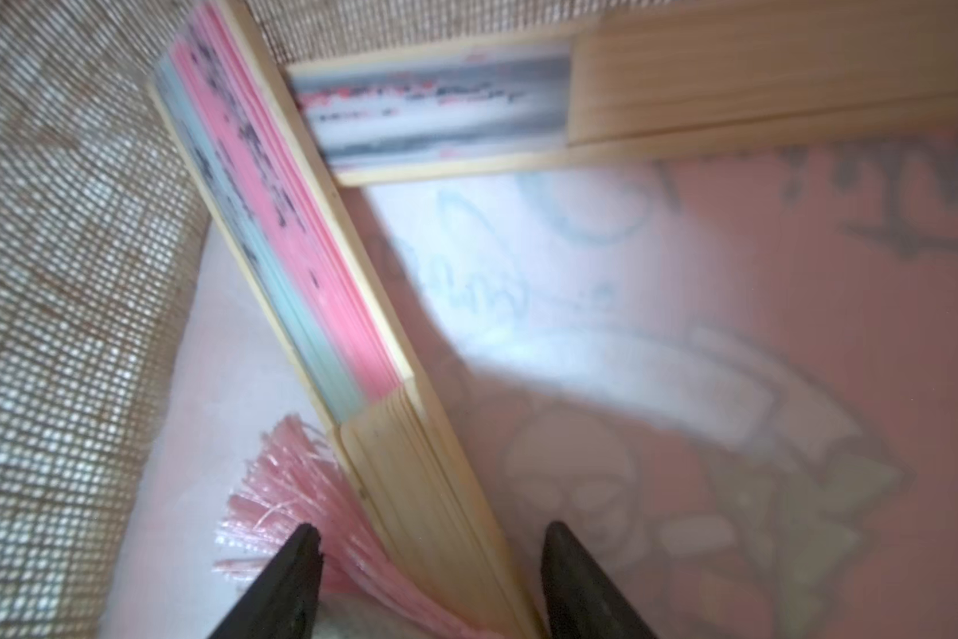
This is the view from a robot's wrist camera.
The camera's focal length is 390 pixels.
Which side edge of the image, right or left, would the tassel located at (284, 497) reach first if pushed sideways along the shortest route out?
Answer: left
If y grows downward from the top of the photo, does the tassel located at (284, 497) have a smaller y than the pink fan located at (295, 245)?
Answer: no
